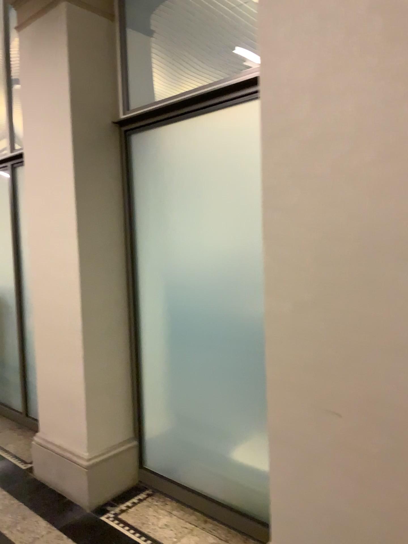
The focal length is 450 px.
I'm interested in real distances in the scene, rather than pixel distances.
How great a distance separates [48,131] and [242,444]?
1996 mm

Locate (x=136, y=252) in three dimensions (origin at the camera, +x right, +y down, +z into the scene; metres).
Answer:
(-0.41, -0.08, 2.74)

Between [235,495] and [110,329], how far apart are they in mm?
1146

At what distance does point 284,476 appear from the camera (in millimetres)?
1686

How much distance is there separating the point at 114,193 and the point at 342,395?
69.8 inches

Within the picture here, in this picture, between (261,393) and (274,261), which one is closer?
(274,261)

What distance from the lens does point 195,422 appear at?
246cm

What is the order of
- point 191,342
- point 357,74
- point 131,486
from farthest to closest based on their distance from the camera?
1. point 131,486
2. point 191,342
3. point 357,74

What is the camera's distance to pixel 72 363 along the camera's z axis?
8.55ft

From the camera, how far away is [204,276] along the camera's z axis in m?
2.36

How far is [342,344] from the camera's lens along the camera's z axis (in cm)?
150

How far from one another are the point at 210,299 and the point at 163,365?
521 millimetres

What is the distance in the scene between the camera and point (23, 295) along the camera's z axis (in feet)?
12.0

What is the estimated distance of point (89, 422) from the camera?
2.56m

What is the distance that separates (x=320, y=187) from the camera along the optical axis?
151cm

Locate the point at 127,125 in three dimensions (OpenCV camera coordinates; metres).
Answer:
(-0.44, -0.82, 2.65)

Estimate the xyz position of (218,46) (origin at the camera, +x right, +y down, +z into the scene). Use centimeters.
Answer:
(8, -106, 219)

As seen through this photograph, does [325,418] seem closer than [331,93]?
No

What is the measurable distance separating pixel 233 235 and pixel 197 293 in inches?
15.4

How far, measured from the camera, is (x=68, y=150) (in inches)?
99.0

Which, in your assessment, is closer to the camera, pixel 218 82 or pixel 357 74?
pixel 357 74

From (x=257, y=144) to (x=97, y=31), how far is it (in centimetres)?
127

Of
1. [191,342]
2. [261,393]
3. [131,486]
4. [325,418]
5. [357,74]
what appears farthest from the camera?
[131,486]
